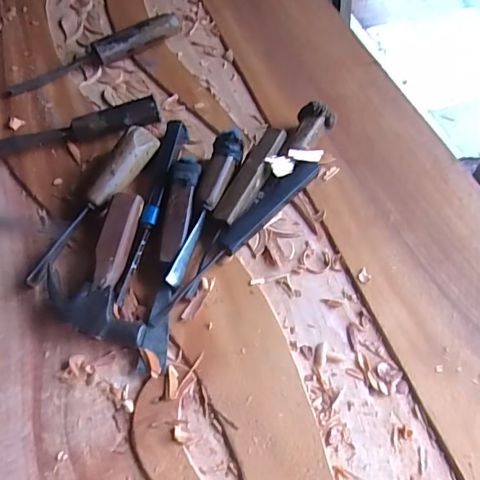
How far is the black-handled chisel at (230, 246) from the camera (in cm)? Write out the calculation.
Endpoints: (149, 323), (317, 163)
True size ≈ 23.3 cm
Size in pixels = √((317 − 149)² + (323 − 163)²) = 232 px
Focal length ≈ 450 px
Depth = focal length × true size ÷ size in pixels = 450 × 23.3 ÷ 232 = 45.2 cm
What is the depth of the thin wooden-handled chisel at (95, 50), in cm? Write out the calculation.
Endpoints: (3, 94), (179, 20)
True size ≈ 25.5 cm
Size in pixels = √((179 − 3)² + (94 − 20)²) = 191 px
Depth = focal length × true size ÷ size in pixels = 450 × 25.5 ÷ 191 = 60.1 cm
